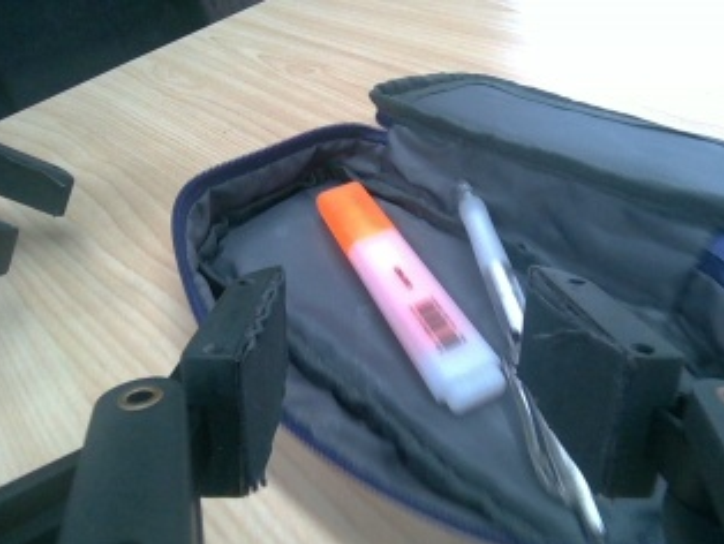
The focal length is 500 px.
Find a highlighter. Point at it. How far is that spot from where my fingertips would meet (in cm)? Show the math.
Where the fingertips would meet: at (403, 305), depth ≈ 11.2 cm
Highlighter: at (455, 358), depth ≈ 16.9 cm
Ahead = object depth - fingertip depth = 16.9 - 11.2 = 5.7 cm
Right of the fingertips ≈ 2.2 cm
Down from the fingertips ≈ 2.1 cm
Distance = √(ahead² + right² + down²) = √(5.7² + 2.2² + 2.1²) = 6.5 cm
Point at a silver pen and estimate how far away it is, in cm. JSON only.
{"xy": [559, 473], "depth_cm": 14.8}
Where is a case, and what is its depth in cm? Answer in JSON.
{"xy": [639, 206], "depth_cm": 18.2}
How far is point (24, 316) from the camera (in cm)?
23.9
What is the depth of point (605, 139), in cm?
22.6
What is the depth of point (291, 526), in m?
0.160
